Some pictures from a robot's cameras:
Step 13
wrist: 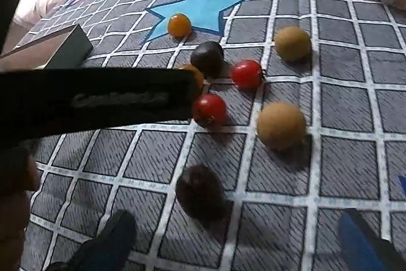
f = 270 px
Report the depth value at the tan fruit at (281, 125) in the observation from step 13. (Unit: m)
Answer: 0.137
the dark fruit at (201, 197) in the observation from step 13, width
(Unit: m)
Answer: 0.024
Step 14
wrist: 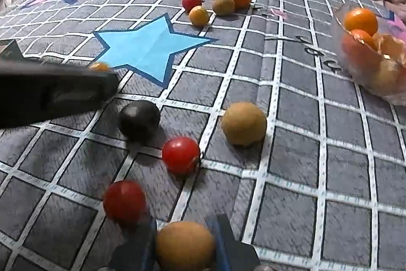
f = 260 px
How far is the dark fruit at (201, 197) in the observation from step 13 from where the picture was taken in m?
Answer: 0.125
